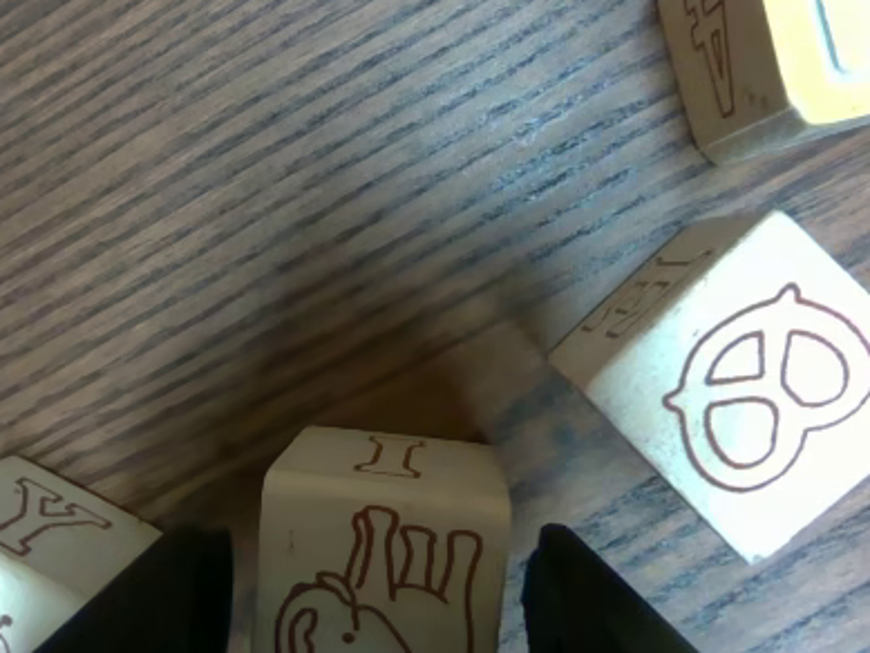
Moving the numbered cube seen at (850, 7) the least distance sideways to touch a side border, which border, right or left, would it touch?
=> right
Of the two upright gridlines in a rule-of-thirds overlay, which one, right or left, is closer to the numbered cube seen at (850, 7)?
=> right
